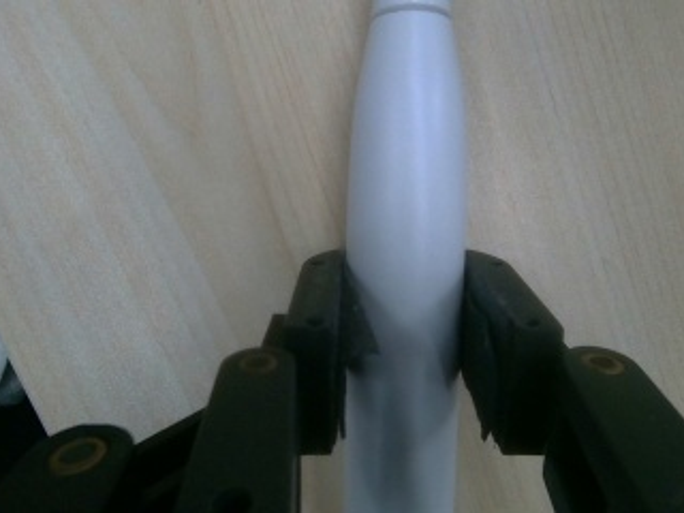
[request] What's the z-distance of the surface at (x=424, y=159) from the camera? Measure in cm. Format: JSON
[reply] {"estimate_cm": 8.2}
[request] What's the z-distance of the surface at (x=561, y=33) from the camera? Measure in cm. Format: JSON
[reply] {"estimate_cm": 10.5}
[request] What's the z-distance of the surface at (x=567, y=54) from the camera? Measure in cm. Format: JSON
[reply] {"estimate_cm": 10.6}
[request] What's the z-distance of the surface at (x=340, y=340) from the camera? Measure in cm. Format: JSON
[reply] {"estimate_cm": 7.8}
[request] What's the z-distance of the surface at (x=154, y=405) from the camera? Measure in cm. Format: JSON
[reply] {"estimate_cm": 12.0}
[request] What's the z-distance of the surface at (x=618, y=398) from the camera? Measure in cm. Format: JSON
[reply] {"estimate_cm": 5.9}
